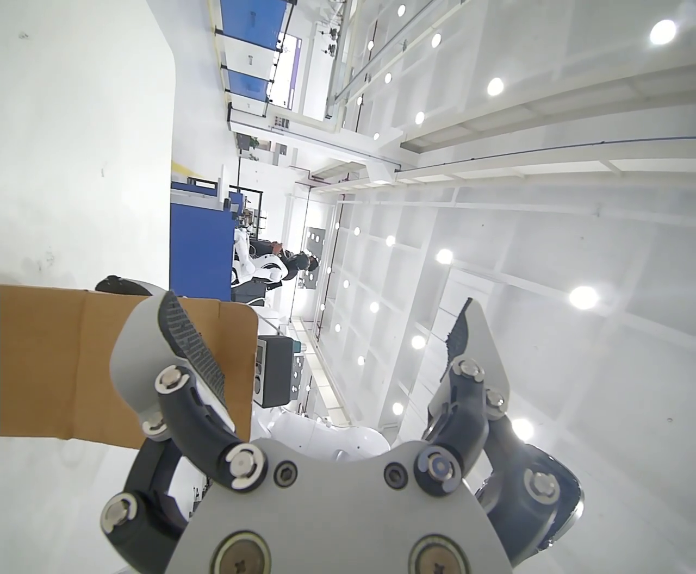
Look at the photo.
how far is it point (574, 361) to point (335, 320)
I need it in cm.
Roughly 690.6 centimeters
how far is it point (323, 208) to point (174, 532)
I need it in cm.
Roughly 969.4 centimeters
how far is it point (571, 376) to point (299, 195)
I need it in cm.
Roughly 904.7 centimeters
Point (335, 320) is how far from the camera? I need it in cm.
Roughly 979.8 centimeters
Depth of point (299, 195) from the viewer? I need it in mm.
Roughly 8858 millimeters
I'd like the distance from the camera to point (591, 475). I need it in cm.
Roughly 483.7 centimeters
